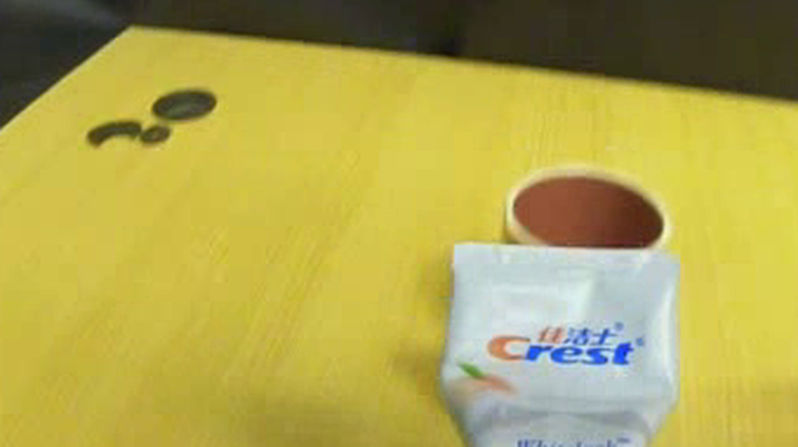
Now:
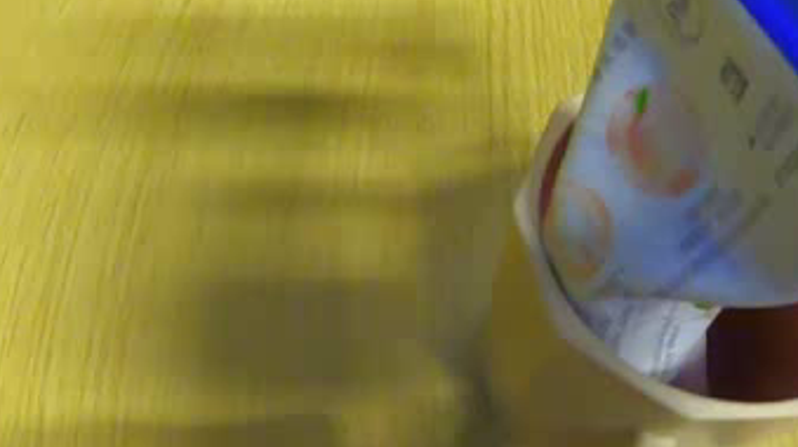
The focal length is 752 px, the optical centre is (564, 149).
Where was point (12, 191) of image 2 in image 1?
[246, 226]
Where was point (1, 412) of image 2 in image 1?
[216, 315]
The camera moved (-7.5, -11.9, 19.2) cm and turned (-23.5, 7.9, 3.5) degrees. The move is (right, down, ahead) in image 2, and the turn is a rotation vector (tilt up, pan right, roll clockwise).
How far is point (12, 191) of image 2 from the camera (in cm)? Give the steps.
In image 1: (246, 226)
Lens distortion: too large to triangulate
Depth ≈ 19.6 cm
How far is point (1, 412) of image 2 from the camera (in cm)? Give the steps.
In image 1: (216, 315)
Lens distortion: too large to triangulate
Depth ≈ 15.6 cm
